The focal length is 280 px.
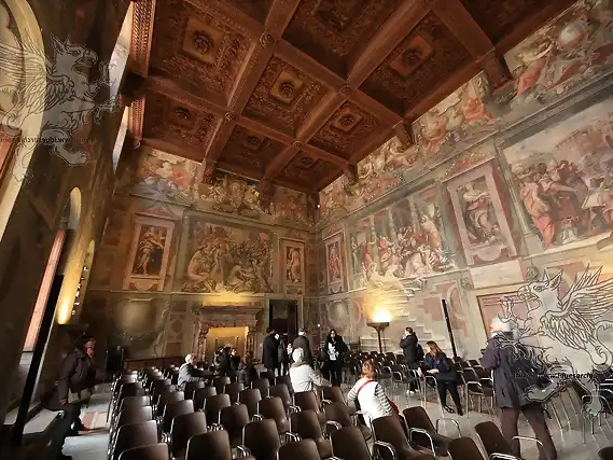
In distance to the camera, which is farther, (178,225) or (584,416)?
(178,225)

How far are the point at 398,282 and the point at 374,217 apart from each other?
3.08 meters

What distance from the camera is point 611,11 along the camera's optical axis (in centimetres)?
627

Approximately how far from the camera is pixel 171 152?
41.5 feet

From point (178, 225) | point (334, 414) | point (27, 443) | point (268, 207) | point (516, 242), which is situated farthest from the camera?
point (268, 207)

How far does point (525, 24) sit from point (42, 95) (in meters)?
11.0

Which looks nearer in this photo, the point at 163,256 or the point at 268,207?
the point at 163,256

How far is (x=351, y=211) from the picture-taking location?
526 inches

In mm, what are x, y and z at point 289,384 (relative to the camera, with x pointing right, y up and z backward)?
(-360, -3270, -5864)

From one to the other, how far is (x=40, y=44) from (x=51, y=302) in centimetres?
263

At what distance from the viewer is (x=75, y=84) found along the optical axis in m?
3.64

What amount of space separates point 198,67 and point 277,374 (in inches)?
404

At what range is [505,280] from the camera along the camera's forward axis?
7324 millimetres

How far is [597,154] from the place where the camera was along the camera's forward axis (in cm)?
611

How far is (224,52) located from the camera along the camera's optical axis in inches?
338

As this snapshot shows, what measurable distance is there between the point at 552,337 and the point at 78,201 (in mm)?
10809

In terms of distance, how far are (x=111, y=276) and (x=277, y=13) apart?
10.2m

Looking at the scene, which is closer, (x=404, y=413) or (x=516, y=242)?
(x=404, y=413)

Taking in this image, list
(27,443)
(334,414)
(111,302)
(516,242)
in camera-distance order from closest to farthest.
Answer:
(27,443) → (334,414) → (516,242) → (111,302)

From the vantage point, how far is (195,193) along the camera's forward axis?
12930 mm

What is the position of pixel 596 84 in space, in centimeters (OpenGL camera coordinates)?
(665, 334, -632)

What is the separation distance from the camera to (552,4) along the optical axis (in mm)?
7158

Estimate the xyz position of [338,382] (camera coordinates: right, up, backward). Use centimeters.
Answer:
(94, -442, -798)
